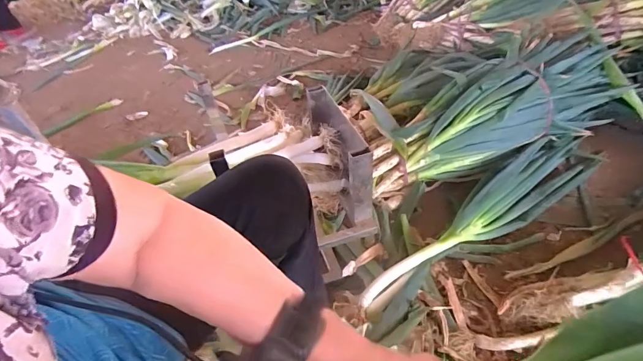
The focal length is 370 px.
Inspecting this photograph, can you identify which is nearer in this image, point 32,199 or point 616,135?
point 32,199

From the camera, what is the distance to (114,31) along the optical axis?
214.4cm

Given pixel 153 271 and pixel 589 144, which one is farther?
pixel 589 144

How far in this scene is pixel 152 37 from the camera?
2.074 metres

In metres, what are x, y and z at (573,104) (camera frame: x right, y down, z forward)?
(0.723, -0.217, 1.050)

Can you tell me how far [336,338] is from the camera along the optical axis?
0.950 feet

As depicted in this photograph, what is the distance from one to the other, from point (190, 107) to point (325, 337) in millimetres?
1377

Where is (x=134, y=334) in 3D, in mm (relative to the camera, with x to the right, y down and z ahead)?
(-193, 159, 377)

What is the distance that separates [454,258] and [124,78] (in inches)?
66.36

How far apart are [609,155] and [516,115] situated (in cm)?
35.8

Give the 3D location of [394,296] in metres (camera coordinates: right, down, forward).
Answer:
(0.156, 0.247, 0.778)

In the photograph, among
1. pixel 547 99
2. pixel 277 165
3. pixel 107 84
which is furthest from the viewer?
pixel 107 84

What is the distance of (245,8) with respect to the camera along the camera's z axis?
2150 millimetres

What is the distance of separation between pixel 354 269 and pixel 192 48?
1612 millimetres

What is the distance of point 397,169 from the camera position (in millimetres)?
967

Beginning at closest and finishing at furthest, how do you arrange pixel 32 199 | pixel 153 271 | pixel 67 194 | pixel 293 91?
pixel 32 199, pixel 67 194, pixel 153 271, pixel 293 91

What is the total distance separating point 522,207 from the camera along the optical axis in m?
0.960

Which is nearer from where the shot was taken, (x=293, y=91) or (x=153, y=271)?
(x=153, y=271)

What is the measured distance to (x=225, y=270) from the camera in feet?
0.978

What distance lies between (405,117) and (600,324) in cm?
91.2

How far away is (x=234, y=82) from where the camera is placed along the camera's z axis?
1.602 meters

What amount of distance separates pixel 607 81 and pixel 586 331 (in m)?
1.041

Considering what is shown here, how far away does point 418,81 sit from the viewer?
121.8cm
